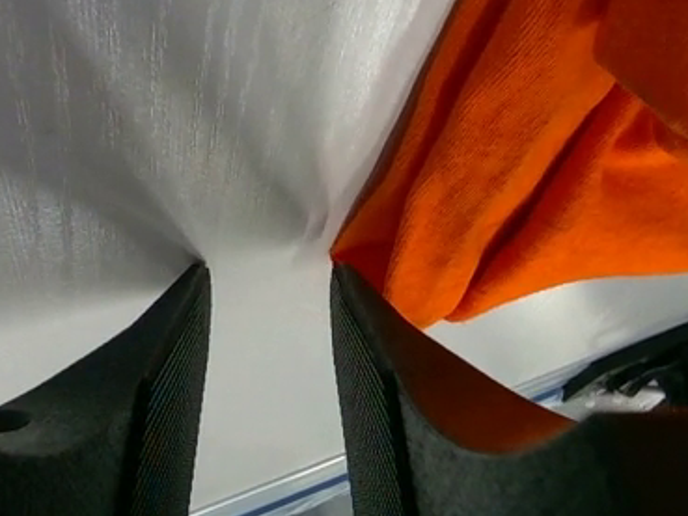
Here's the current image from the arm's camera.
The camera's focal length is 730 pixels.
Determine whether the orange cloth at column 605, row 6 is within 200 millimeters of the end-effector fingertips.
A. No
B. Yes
B
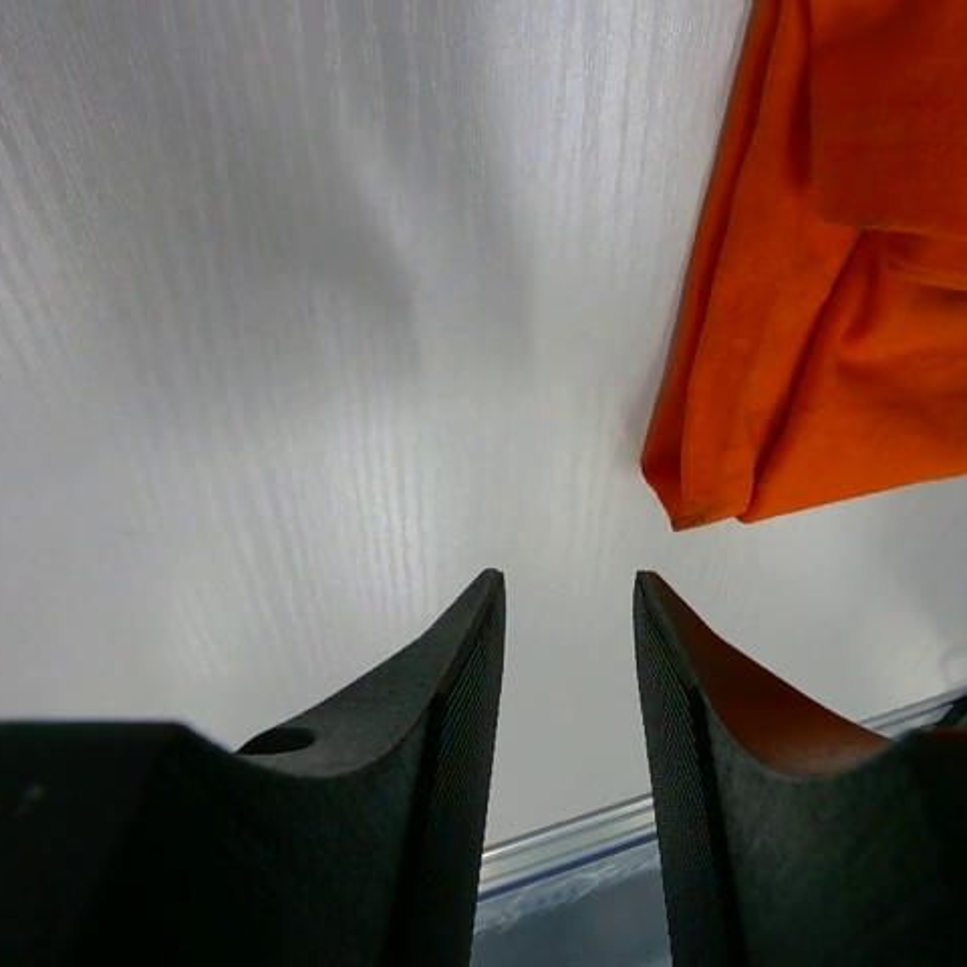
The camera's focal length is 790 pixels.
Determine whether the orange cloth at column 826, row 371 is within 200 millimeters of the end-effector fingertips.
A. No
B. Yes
B
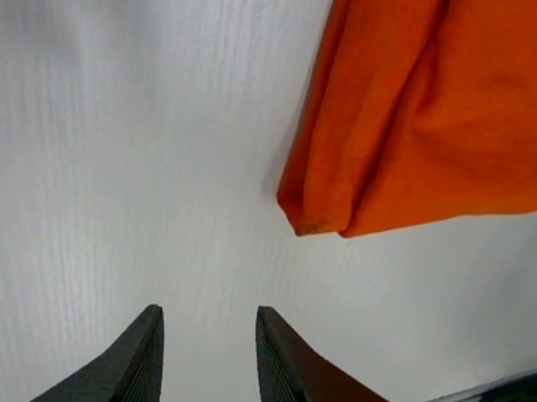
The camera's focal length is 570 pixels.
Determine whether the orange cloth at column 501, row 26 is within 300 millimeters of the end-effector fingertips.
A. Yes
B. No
A
